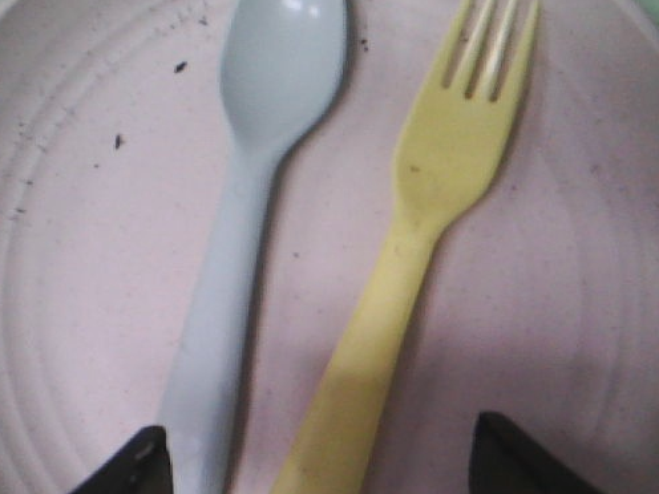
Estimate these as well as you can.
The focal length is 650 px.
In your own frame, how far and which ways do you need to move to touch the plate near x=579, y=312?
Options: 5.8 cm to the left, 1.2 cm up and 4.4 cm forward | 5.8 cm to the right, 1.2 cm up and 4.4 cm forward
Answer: 5.8 cm to the right, 1.2 cm up and 4.4 cm forward
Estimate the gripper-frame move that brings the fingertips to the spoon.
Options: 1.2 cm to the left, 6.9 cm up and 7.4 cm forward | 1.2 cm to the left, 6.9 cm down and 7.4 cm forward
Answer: 1.2 cm to the left, 6.9 cm up and 7.4 cm forward
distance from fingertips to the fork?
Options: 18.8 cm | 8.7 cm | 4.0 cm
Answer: 8.7 cm
